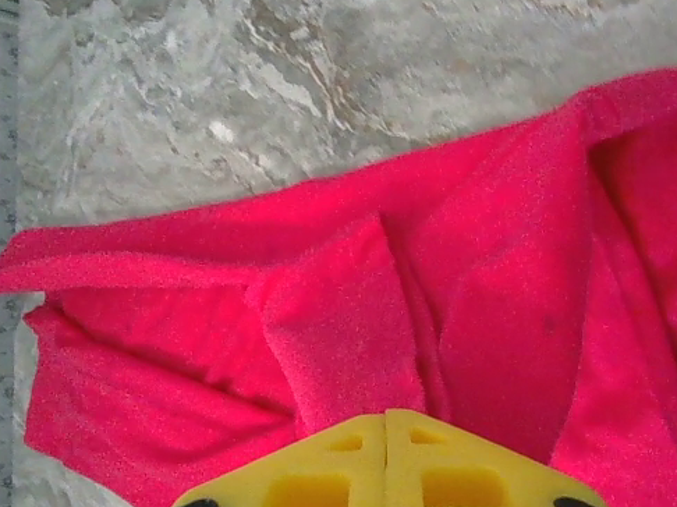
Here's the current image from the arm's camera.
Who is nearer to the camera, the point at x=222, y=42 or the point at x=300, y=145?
The point at x=300, y=145 is nearer.

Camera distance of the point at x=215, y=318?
Looks like 388 mm.

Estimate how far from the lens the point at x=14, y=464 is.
Looks like 684 mm.

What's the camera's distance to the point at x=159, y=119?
Depth: 457 mm.

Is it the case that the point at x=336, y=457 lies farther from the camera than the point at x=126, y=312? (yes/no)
No

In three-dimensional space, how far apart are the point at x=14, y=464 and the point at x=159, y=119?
Close to 490 mm.

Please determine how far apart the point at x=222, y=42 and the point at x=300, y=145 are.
Best guess: 120 mm.

